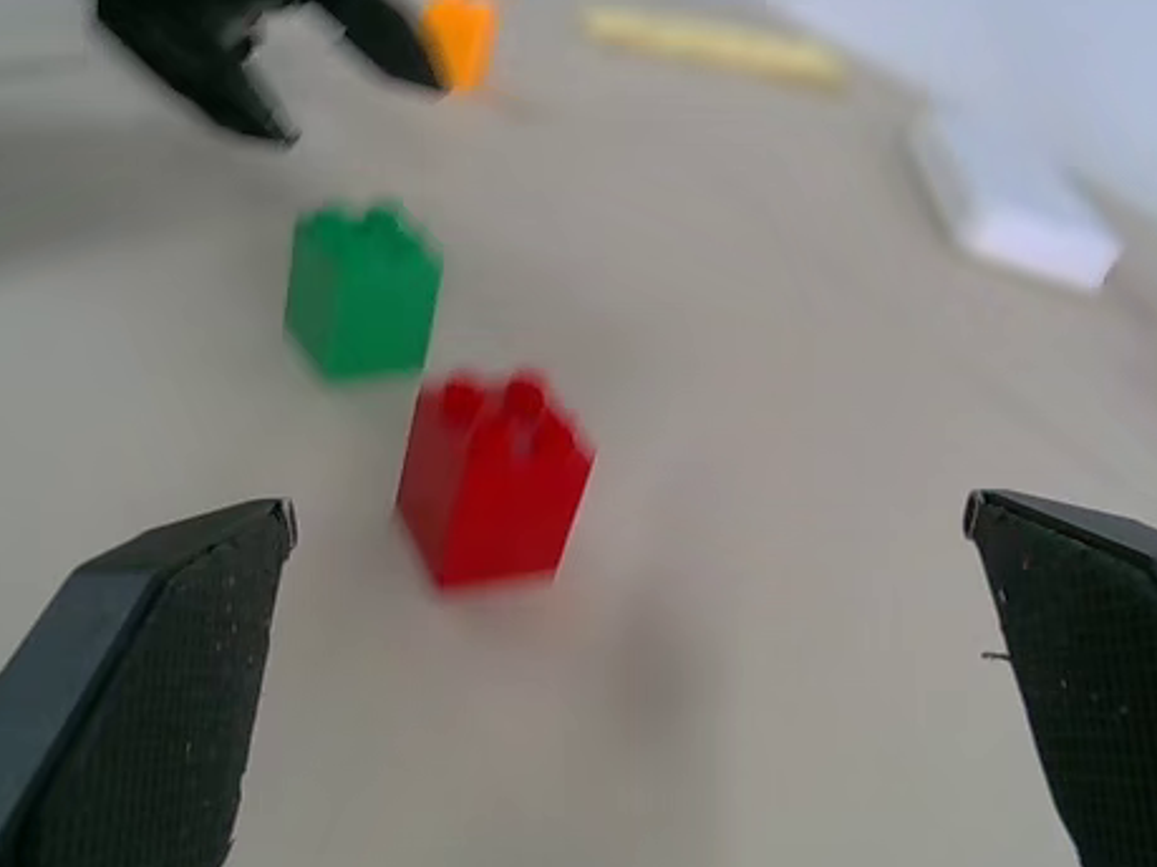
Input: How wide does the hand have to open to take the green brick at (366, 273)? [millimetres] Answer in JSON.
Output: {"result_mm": 43}
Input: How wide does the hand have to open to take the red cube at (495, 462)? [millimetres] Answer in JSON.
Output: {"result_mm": 44}
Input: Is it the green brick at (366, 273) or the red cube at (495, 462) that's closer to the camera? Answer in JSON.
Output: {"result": "red cube"}
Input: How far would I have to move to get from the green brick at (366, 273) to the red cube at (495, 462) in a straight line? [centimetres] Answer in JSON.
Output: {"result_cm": 8.3}
